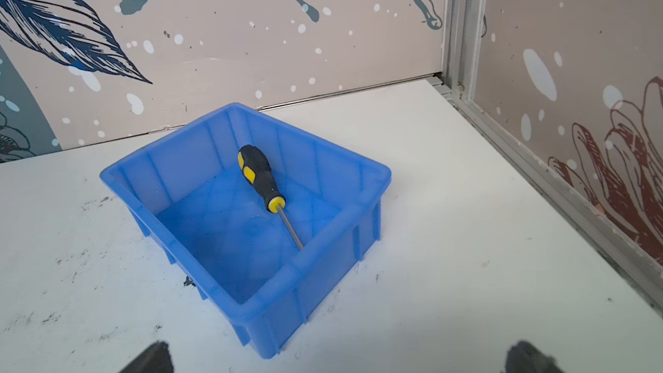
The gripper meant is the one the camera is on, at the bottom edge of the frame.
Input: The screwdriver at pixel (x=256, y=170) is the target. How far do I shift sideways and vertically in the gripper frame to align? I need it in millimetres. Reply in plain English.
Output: The alignment correction needed for the screwdriver at pixel (x=256, y=170) in the gripper's own frame is 74 millimetres left and 57 millimetres down.
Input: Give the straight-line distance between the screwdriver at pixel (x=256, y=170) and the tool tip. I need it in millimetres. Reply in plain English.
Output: From the end effector fingertips to the screwdriver at pixel (x=256, y=170) it is 233 millimetres.
